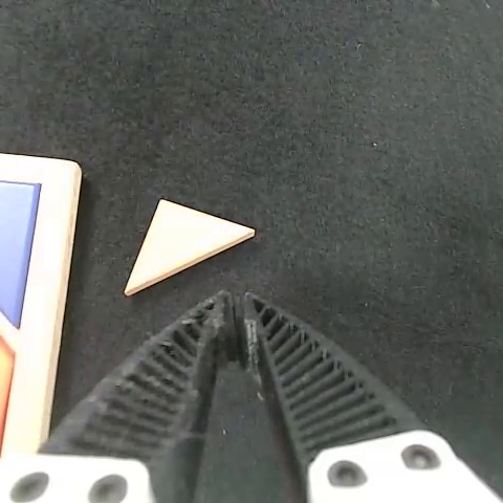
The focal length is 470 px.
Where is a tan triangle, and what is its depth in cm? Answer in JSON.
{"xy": [188, 243], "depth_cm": 16.6}
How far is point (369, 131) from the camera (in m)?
0.20
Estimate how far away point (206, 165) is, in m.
0.18
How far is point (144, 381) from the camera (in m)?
0.09
